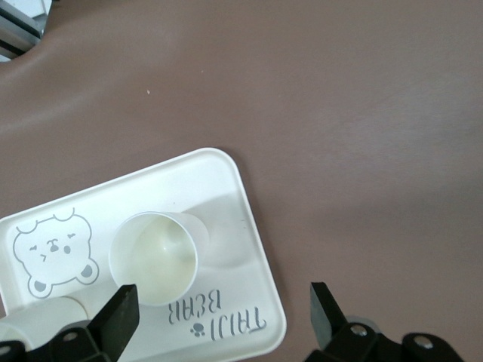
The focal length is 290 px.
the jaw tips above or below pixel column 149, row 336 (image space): Above.
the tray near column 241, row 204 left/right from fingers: Right 1.1 centimeters.
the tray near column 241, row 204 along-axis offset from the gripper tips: 14.8 centimeters.
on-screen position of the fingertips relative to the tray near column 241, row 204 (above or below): Below.
